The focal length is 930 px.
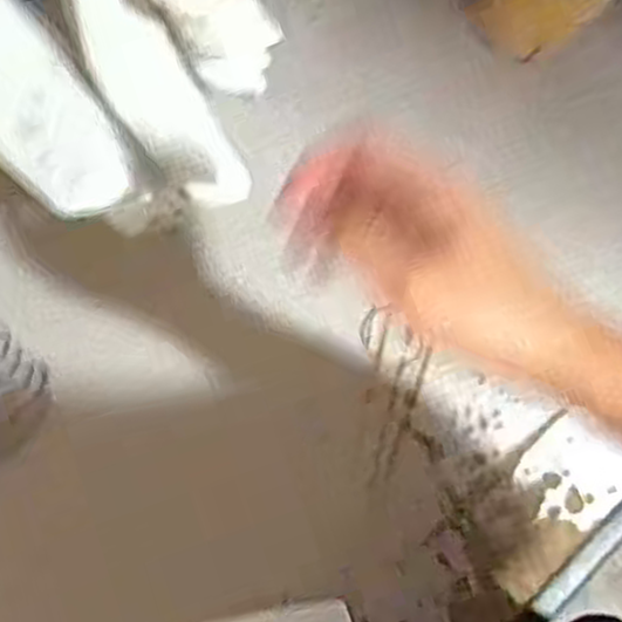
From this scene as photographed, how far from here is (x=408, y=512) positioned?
2.096ft

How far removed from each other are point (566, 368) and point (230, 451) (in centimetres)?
31.1

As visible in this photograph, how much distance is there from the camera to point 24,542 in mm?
603

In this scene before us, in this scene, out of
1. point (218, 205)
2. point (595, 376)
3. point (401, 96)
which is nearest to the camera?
point (595, 376)

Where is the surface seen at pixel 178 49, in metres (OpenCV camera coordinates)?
(-0.085, -0.168, 0.583)

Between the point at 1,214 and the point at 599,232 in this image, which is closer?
the point at 1,214

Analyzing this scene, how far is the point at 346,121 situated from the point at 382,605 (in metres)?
0.34

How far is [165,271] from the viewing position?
646 millimetres

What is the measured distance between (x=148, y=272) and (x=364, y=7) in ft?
0.81

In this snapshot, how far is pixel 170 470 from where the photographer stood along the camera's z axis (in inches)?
25.55

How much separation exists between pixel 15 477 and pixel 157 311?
0.15 metres

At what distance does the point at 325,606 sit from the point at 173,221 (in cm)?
26.6

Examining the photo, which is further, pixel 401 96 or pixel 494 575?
pixel 401 96

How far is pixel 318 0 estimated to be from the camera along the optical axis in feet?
2.18

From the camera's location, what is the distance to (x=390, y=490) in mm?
642

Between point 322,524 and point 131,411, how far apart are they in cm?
15.0

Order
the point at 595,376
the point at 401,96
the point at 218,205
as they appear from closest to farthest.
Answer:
the point at 595,376 → the point at 218,205 → the point at 401,96

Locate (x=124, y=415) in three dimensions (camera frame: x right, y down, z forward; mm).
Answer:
(-130, 72, 644)

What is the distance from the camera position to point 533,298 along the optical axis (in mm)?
406

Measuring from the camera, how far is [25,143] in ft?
1.67

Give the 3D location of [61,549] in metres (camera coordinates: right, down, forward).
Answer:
(-0.165, 0.157, 0.614)

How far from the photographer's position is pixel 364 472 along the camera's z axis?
647 mm

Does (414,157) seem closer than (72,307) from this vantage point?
No
